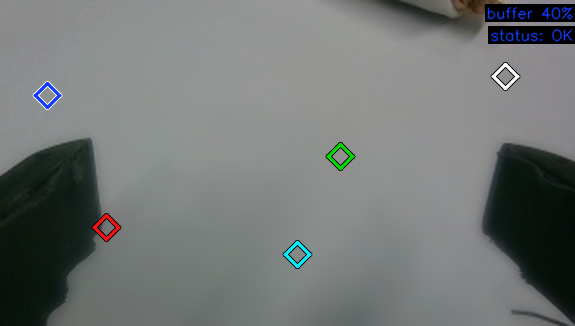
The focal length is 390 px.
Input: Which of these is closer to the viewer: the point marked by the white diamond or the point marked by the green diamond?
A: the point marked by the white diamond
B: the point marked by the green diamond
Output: B
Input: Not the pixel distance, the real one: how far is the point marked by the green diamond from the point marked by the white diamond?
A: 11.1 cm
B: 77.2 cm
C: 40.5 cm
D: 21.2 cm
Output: A
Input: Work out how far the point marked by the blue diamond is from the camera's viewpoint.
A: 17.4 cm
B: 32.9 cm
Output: A
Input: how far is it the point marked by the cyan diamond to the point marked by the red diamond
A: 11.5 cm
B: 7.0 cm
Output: B
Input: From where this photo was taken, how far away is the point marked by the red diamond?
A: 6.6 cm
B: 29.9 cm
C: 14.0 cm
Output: C
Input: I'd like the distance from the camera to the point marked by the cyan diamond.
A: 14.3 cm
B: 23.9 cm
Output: A
